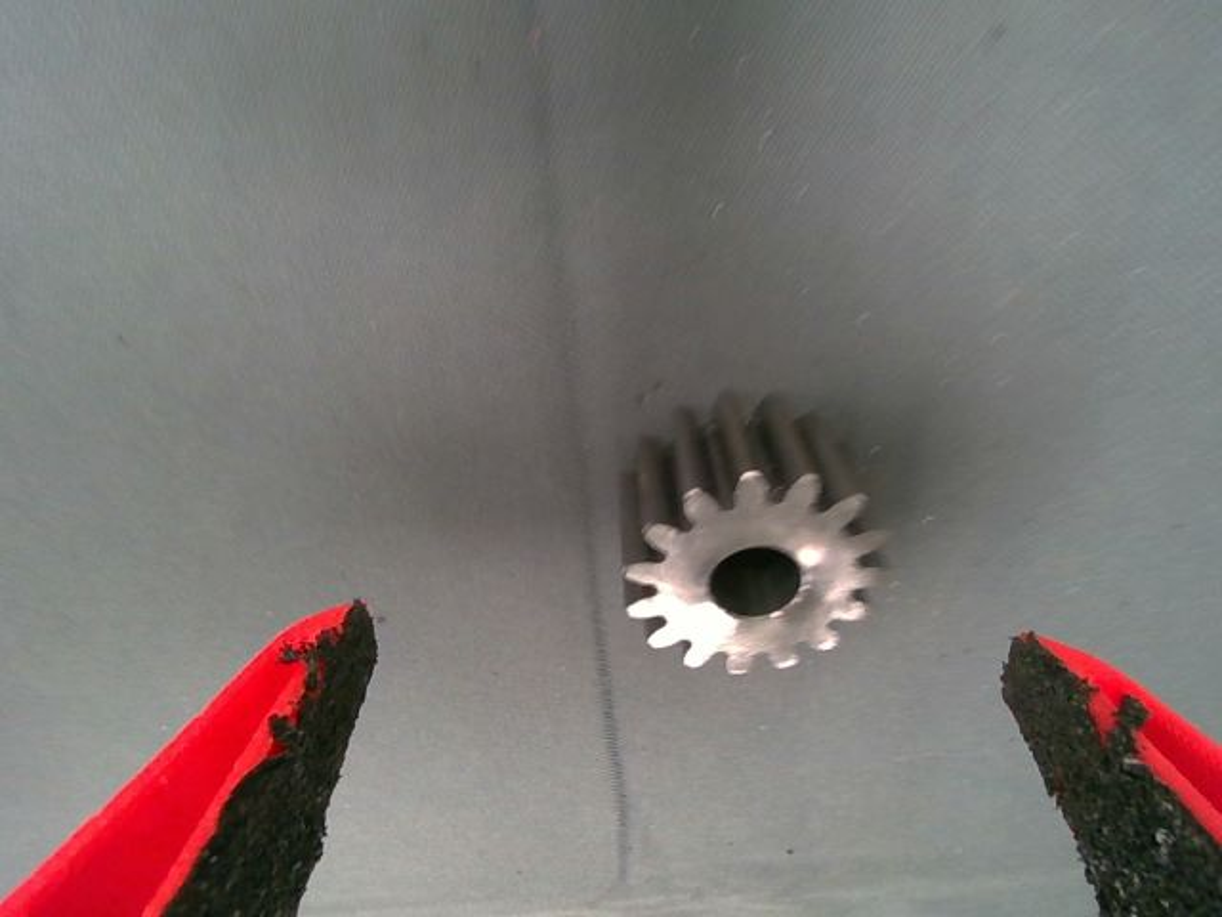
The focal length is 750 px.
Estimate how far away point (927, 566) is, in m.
0.147
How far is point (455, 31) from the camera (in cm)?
9.4
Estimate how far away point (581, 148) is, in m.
0.103
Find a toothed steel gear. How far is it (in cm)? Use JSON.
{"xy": [749, 505], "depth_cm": 10.6}
